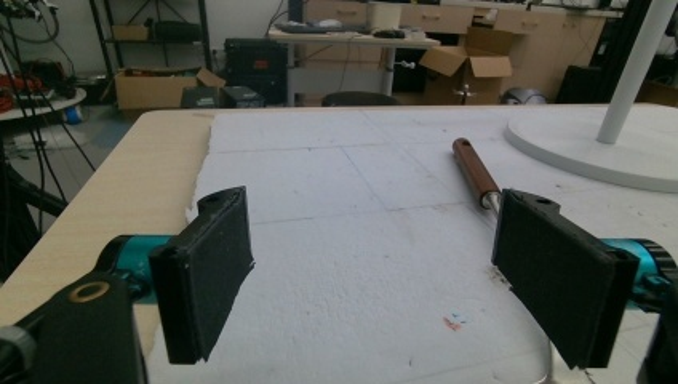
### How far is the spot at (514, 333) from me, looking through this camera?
about 16.5 cm

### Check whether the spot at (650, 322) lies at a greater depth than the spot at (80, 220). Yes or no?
no

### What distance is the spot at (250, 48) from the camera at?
about 271.6 cm

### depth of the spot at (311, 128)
about 41.0 cm

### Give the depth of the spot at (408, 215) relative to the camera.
about 25.3 cm

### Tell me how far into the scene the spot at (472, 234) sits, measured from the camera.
about 23.7 cm

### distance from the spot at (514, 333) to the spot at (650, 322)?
about 7.5 cm

